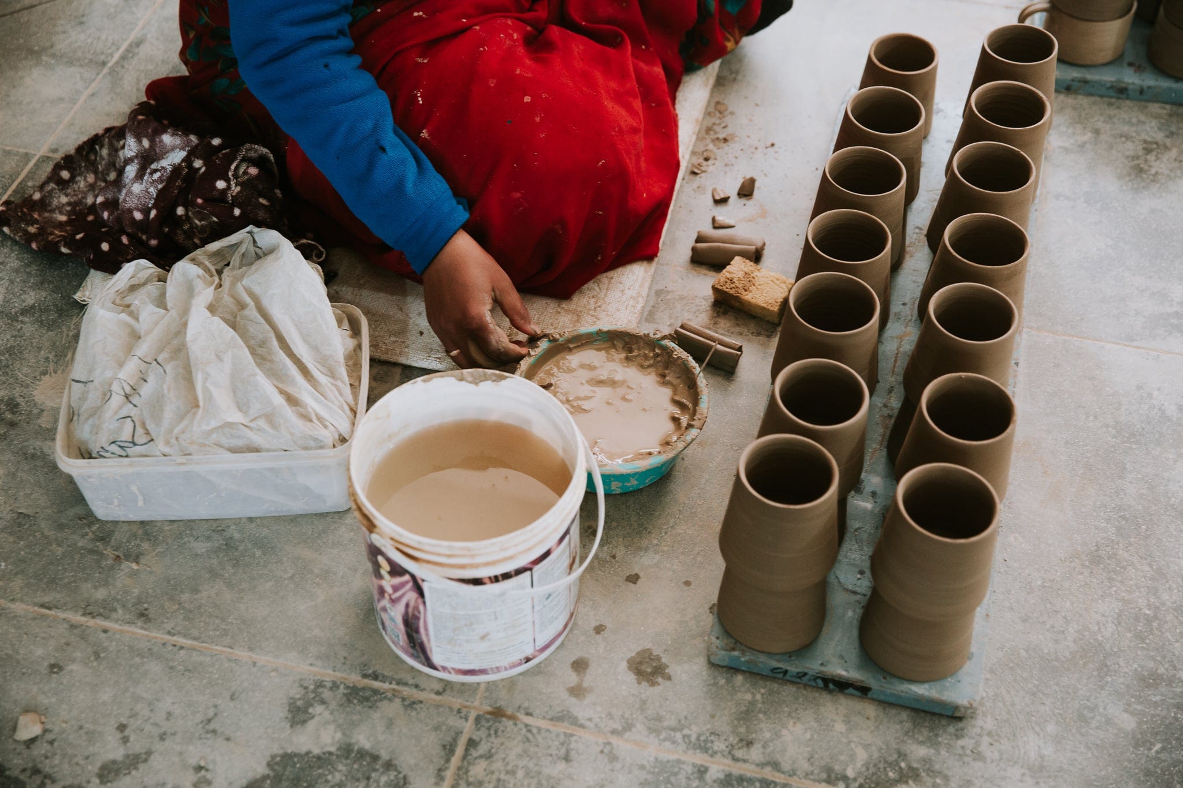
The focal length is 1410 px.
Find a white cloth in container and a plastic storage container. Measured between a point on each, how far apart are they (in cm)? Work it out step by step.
White cloth in container: pixel (214, 357), depth ≈ 153.3 cm
Plastic storage container: pixel (216, 474), depth ≈ 152.7 cm
Offset in the image plane ≈ 12.7 cm
Depth offset = 153.3 - 152.7 = 0.6 cm
Total distance = √(offset in the image plane² + depth offset²) = √(12.7² + 0.6²) = 12.7 cm
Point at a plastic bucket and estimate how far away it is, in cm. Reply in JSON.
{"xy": [482, 575], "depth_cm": 129.4}
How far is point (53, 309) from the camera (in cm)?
178.8
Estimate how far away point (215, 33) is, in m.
1.765
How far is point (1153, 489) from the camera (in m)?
1.612
